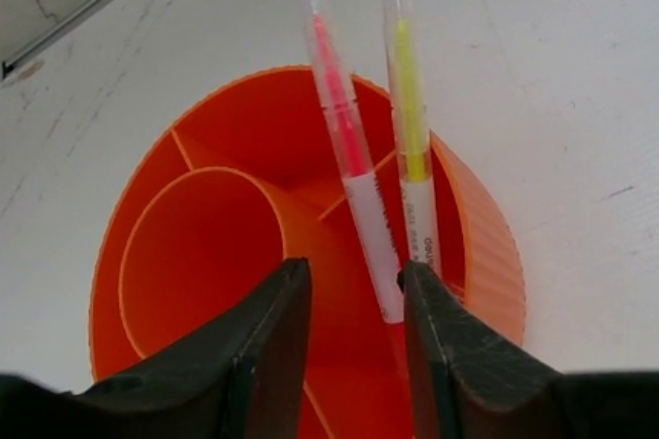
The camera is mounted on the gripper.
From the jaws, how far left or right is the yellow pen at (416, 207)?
1.7 cm to the right.
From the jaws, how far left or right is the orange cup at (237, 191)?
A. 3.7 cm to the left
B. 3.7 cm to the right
A
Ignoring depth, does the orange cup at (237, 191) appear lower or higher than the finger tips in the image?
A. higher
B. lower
A
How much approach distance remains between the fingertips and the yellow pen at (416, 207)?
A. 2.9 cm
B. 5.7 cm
A
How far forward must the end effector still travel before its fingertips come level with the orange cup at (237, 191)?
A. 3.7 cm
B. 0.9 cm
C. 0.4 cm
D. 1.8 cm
A
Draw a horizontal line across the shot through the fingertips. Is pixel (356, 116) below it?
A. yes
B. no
B
